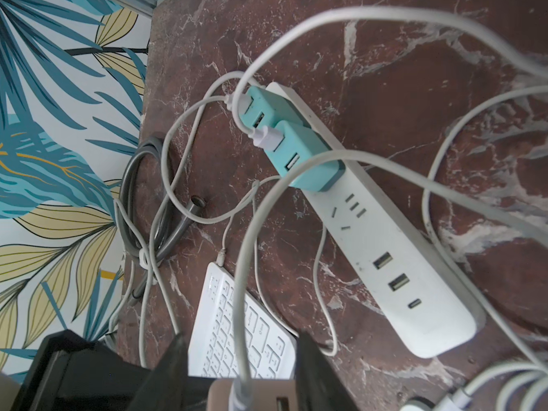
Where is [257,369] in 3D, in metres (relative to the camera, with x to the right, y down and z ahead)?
(-0.019, 0.154, 0.288)

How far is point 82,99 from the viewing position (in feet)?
1.699

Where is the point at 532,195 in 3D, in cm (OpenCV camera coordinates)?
(13.3, -0.6, 16.2)

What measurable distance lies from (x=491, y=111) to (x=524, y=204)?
5.1cm

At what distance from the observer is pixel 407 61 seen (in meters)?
0.203

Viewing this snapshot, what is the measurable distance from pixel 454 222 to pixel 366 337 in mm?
99

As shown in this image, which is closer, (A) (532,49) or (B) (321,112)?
(A) (532,49)

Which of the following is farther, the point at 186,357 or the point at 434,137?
the point at 434,137

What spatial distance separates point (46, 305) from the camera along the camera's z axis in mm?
542

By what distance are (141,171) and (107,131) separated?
138 millimetres

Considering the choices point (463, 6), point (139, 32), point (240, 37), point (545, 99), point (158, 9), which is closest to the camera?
point (545, 99)

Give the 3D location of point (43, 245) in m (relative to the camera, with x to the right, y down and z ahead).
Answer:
(-0.476, 0.076, 0.516)

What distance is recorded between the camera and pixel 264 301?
0.920 feet

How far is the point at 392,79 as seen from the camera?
209mm

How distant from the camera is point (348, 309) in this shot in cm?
23.0

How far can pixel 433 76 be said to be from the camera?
19.2cm

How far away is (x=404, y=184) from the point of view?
0.204 metres

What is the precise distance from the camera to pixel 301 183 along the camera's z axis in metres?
0.190

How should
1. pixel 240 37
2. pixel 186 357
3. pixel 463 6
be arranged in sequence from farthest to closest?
1. pixel 240 37
2. pixel 463 6
3. pixel 186 357

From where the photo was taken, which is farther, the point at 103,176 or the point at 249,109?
the point at 103,176

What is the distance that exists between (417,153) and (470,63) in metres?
0.056

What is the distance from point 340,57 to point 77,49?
54.8 cm

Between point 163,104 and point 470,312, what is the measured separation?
48.5 cm
